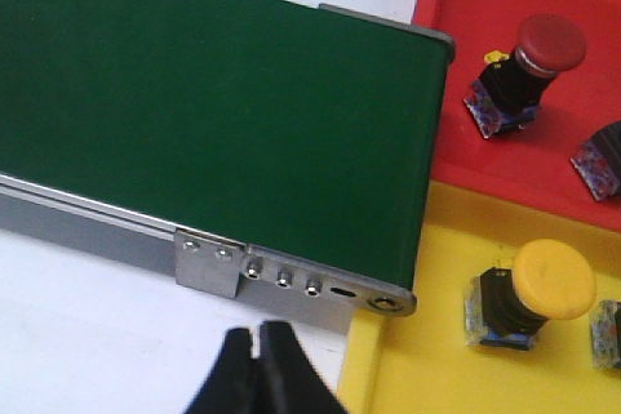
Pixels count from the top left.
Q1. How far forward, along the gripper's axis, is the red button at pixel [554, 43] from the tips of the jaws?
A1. ~25.5 centimeters

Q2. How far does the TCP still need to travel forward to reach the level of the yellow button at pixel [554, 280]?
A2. ~15.7 centimeters

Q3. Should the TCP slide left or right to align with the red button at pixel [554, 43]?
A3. right

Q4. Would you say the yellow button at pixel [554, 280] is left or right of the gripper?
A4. right

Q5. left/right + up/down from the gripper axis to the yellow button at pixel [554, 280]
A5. right 13.0 centimeters, then down 6.2 centimeters

